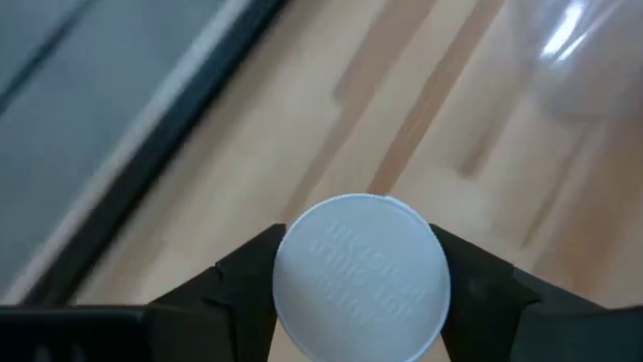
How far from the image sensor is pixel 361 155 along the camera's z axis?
223 millimetres

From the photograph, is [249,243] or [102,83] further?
[102,83]

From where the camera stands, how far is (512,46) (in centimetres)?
23.0

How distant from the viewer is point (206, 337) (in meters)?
0.051

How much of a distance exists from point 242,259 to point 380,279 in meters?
0.034

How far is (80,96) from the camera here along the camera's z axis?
124.9cm

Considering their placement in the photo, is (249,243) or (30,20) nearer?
(249,243)

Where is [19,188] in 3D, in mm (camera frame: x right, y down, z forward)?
(-1071, 28, 1189)

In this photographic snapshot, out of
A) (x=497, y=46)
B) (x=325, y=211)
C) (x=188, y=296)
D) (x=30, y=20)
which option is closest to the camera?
(x=188, y=296)

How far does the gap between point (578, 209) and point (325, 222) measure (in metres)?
0.193

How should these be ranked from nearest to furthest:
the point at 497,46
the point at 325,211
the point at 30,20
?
the point at 325,211 < the point at 497,46 < the point at 30,20

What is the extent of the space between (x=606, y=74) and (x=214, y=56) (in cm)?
26.7

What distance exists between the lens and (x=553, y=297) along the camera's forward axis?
6.1 centimetres

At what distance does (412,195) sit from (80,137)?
1376 millimetres

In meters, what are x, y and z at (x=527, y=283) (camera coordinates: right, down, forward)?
(0.041, 0.021, 0.066)

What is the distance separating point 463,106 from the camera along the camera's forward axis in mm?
223

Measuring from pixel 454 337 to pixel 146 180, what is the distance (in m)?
0.214

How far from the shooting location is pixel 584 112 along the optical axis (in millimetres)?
213

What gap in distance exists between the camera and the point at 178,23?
127.8cm

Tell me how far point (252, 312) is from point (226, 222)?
0.155 m

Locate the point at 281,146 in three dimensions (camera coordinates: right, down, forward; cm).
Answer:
(-2.7, -2.4, 23.0)

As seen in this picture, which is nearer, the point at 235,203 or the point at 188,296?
the point at 188,296

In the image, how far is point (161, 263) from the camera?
21.8 cm
